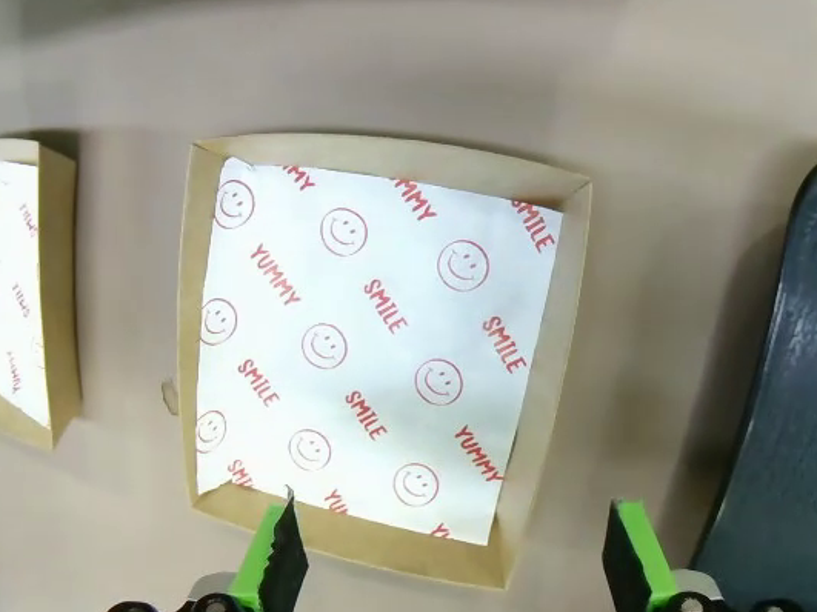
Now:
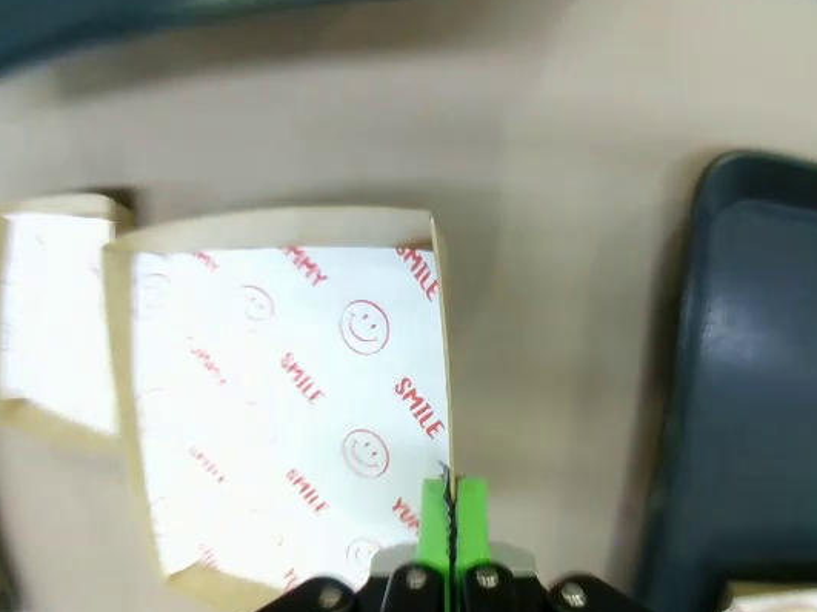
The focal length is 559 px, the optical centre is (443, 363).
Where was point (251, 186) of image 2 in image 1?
[211, 135]
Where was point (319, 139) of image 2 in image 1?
[300, 78]
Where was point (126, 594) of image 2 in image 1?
[71, 591]
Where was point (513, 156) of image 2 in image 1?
[555, 118]
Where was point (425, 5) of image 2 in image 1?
out of view
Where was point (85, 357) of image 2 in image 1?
[23, 330]
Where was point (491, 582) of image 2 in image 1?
on the gripper
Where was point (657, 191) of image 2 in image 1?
[741, 187]
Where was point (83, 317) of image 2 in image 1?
[22, 284]
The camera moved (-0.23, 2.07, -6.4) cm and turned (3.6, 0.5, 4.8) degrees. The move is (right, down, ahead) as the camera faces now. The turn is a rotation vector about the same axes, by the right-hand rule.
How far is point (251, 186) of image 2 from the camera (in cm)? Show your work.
In image 1: (211, 135)
Lens distortion: too large to triangulate
Depth ≈ 26.3 cm
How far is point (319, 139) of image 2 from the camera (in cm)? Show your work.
In image 1: (300, 78)
Lens distortion: too large to triangulate
Depth ≈ 25.3 cm
